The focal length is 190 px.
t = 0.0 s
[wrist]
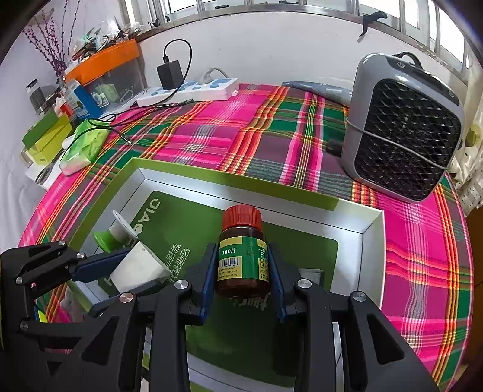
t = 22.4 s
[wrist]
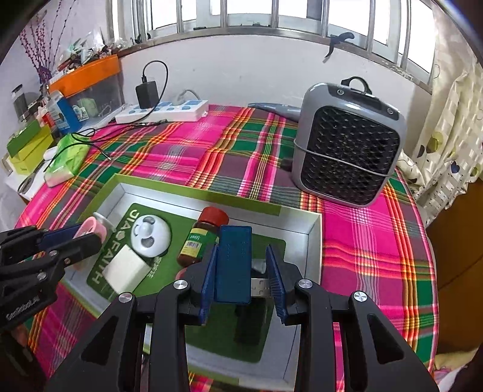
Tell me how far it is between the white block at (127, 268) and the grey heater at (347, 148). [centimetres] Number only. 22.9
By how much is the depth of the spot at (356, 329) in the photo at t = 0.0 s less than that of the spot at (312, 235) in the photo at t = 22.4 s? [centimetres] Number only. 11.8
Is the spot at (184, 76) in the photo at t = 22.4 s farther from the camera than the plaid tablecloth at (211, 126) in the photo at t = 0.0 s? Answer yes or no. yes
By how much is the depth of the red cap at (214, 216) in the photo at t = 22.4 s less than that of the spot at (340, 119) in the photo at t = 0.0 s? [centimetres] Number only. 8.4
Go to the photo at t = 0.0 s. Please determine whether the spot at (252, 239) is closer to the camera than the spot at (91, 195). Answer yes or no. yes
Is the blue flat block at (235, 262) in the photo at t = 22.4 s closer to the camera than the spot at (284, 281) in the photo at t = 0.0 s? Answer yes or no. no
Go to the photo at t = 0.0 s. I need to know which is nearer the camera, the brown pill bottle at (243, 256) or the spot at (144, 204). brown pill bottle at (243, 256)
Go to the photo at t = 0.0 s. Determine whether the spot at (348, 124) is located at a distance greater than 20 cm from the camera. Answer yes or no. no
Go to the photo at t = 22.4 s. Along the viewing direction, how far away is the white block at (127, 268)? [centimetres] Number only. 13.2
